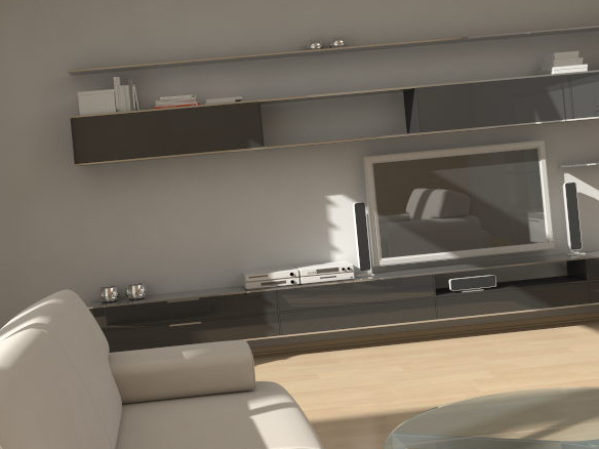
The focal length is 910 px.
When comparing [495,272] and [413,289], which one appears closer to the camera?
[413,289]

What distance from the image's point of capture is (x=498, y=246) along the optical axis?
245 inches

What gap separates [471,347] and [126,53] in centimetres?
290

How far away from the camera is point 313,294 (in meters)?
5.84

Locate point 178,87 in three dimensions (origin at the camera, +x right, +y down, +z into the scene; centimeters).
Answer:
(-80, -91, 594)

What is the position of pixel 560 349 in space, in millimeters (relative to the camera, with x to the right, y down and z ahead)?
(1534, 730, 5583)

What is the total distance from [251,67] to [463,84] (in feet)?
4.51

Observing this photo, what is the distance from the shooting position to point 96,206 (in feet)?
19.4

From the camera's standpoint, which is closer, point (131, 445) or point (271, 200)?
point (131, 445)

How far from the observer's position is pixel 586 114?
6034mm

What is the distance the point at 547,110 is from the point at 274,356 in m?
2.38

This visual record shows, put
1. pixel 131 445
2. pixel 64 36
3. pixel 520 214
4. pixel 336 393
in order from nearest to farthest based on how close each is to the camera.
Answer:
pixel 131 445 < pixel 336 393 < pixel 64 36 < pixel 520 214

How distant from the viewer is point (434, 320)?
5.96 metres

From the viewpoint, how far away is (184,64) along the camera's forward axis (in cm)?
583

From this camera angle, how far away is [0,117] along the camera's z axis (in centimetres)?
579

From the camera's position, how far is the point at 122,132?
5613mm

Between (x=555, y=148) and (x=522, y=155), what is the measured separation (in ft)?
0.93

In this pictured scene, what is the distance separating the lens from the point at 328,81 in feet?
20.0

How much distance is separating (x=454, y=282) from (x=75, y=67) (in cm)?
284

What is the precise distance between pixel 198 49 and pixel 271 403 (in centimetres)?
335

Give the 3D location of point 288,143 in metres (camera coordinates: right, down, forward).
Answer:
(-0.07, -0.54, 6.07)

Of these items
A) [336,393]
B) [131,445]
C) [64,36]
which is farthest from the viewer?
[64,36]

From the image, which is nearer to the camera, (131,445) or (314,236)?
(131,445)
